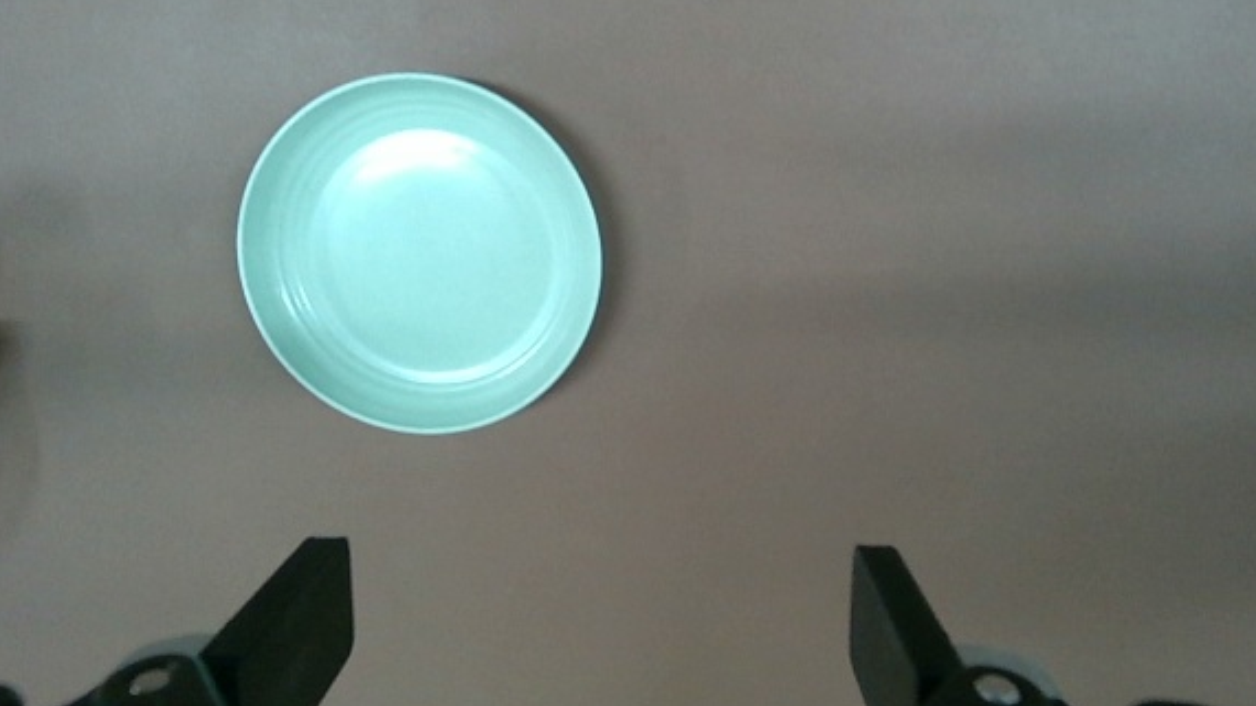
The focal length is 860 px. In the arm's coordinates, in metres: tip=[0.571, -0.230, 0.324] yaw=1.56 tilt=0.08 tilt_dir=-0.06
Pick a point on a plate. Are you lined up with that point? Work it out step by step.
Plate: at (421, 254)
Going straight down, the gripper lands at: (640, 281)
Error right in the image ~ -0.123 m
Error up in the image ~ 0.019 m
Image right, in the arm's axes = (cos(yaw), sin(yaw)) = (cos(1.56), sin(1.56)) = (0.011, 1.000)
Image up, in the arm's axes = (-sin(yaw), cos(yaw)) = (-1.000, 0.011)
Move = error right * image right + error up * image up = -0.123 * (0.011, 1.000) + 0.019 * (-1.000, 0.011) = (-0.020, -0.123) m
Target = tip + move = (0.571, -0.230) + (-0.020, -0.123) = (0.551, -0.353) m
Length of the move = sqrt((-0.020)**2 + (-0.123)**2) = 0.125 m
Lined up (within 0.02 m)? 0.125 >= 0.02, so no
